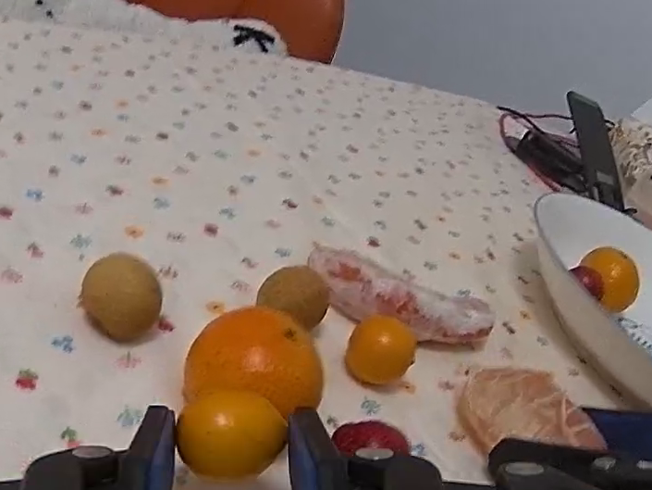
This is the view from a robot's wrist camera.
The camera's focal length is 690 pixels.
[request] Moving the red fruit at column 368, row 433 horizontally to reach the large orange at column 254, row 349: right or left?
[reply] Left
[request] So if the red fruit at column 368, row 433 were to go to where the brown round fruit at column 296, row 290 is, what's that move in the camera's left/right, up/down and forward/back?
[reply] Left: 1.7 cm, then up: 4.0 cm, then forward: 5.3 cm
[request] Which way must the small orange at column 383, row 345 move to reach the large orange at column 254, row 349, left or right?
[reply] Left
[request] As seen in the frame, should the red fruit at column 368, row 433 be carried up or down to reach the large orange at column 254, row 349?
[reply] Up
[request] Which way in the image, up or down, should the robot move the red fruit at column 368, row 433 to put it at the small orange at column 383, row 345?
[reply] Up
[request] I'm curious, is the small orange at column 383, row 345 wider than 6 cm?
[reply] Nope
